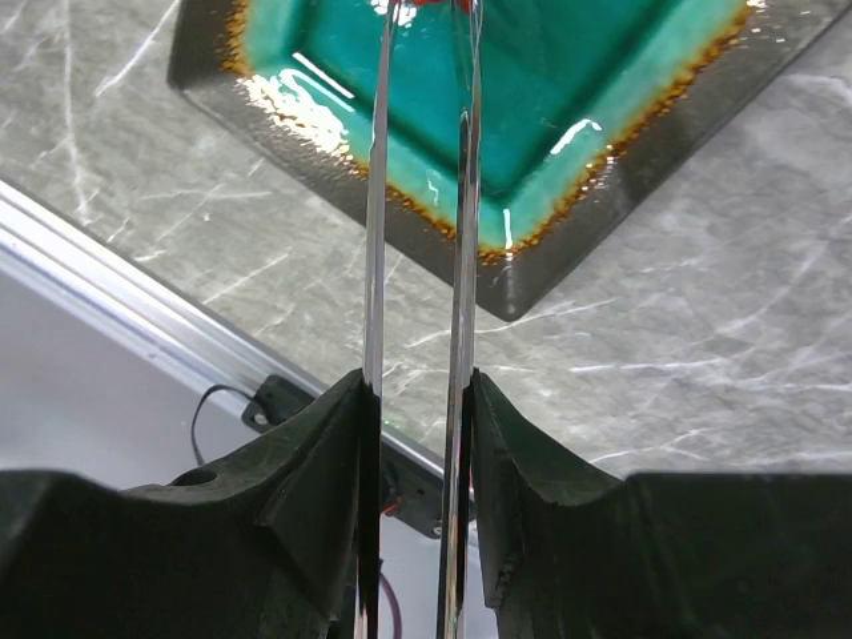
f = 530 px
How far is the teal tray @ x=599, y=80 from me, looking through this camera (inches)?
8.1 inches
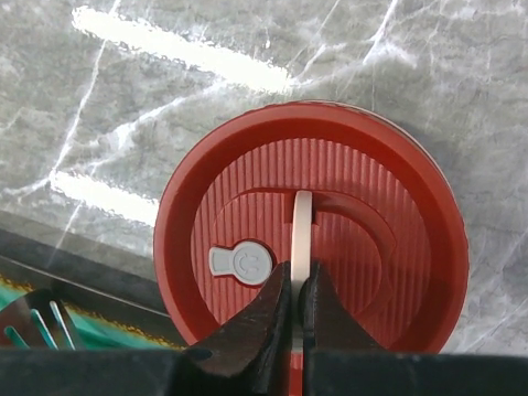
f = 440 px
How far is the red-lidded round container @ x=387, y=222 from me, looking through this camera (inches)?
6.0 inches
